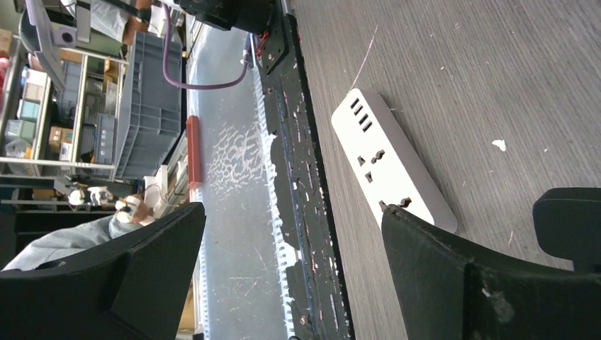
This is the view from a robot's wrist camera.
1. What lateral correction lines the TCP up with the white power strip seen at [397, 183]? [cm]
right: 8.5 centimeters
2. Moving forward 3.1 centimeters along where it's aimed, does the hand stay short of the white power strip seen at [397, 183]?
yes
